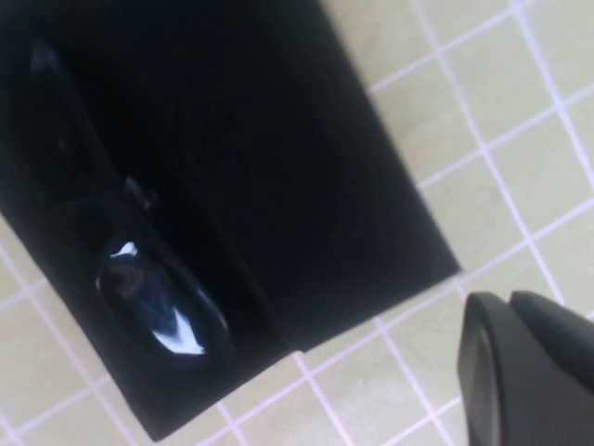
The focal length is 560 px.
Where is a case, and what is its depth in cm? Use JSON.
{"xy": [306, 205], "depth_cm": 19.3}
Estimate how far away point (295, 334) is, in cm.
19.8
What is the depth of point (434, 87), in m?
0.26
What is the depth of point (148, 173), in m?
0.19
